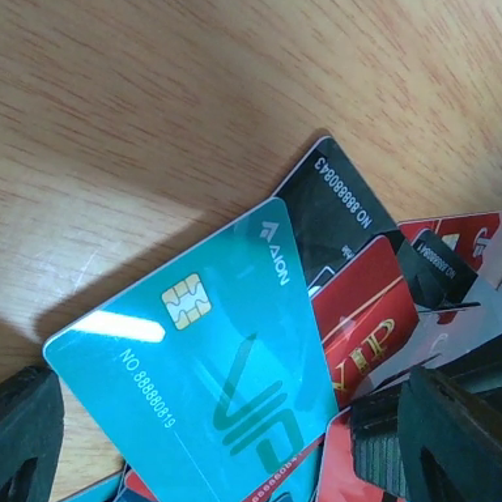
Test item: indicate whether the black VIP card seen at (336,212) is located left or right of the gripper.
right

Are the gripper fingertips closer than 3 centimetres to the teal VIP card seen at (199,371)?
yes

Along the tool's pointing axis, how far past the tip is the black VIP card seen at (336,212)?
3.4 centimetres

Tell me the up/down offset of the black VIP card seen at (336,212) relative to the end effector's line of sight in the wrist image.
up 2.2 centimetres

